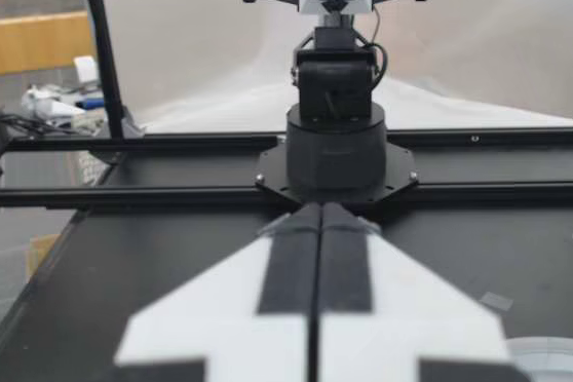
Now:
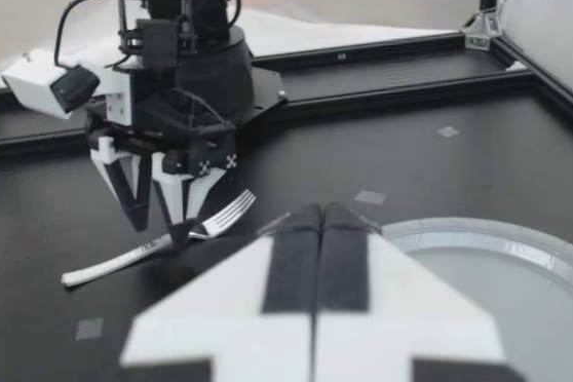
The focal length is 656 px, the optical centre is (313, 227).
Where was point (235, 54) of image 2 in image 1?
[374, 133]
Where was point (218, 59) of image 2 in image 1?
[357, 137]
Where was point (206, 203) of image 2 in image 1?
hidden
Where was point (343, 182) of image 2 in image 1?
[469, 279]
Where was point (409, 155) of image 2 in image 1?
[539, 259]
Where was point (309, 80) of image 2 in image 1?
[441, 161]
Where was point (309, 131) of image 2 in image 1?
[437, 218]
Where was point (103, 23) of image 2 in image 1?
[247, 79]
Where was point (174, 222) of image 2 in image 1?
hidden
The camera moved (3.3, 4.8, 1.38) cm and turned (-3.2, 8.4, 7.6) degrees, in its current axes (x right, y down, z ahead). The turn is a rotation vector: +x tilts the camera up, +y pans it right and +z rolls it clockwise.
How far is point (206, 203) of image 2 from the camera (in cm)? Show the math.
Same point in image 1: hidden, so can't triangulate
Estimated depth ≈ 66.7 cm
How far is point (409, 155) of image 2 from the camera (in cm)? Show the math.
Same point in image 1: (539, 259)
Lens distortion: small
Without the rotation = (539, 259) rotated by (3.2, -8.4, -7.6) degrees = (436, 199)
Parallax in y = 199 − 155 = 44 px
Pixels from centre = 199 − 227 = -28 px
Depth = (focal length × move down − pixels from centre × move ahead) / parallax = (656 × 4.8 − (-28) × 1.38) / 44 = (3148.8 − (-38.64)) / 44 = 3187.44 / 44 = 72.4 cm
